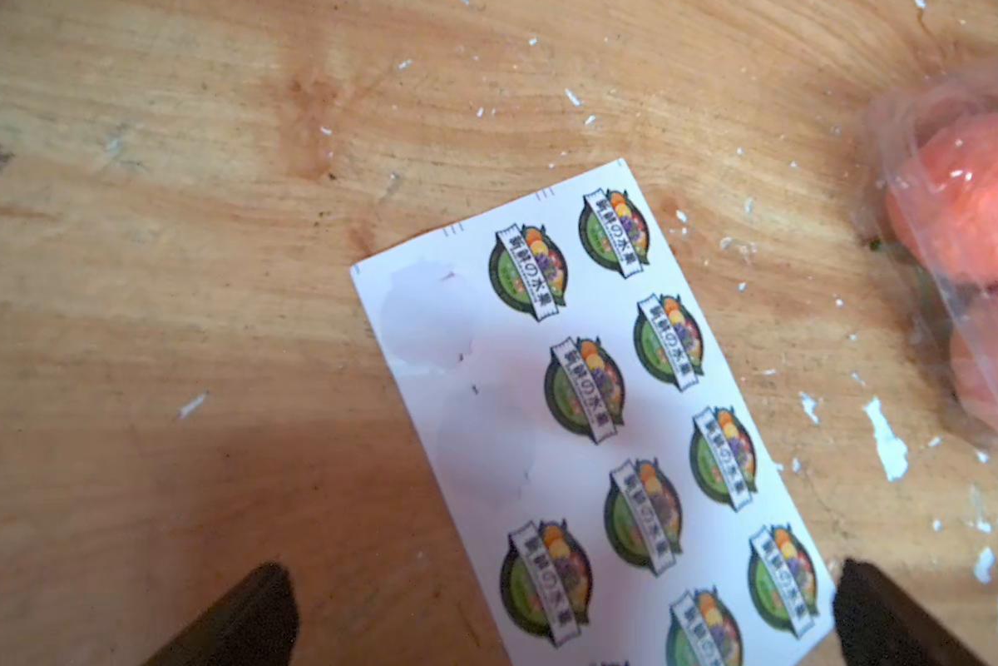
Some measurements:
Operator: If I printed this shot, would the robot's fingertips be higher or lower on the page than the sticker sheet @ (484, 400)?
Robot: The robot's fingertips are lower in the shot.
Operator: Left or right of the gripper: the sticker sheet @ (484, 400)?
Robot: From what I can see, left.
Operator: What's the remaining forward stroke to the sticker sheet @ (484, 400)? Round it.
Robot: 4 centimeters or so.
